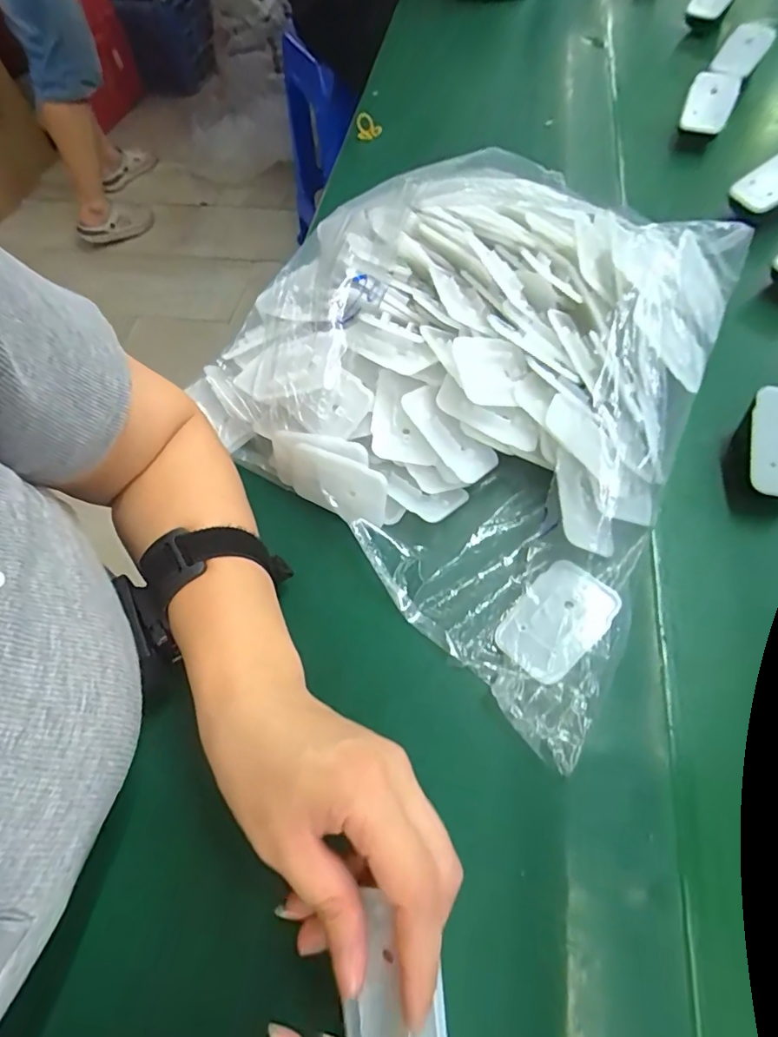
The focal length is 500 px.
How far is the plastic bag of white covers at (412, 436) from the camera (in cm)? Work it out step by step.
Edge pixels: (740, 222), (558, 772)
True size ≈ 38.0 cm
Size in the image = √((740 − 558)² + (772 − 222)²) = 579 px
Depth = focal length × true size ÷ size in the image = 500 × 38.0 ÷ 579 = 32.8 cm
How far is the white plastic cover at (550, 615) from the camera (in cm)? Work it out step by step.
Edge pixels: (594, 576), (520, 669)
True size ≈ 6.7 cm
Size in the image = √((594 − 520)² + (669 − 576)²) = 119 px
Depth = focal length × true size ÷ size in the image = 500 × 6.7 ÷ 119 = 28.2 cm
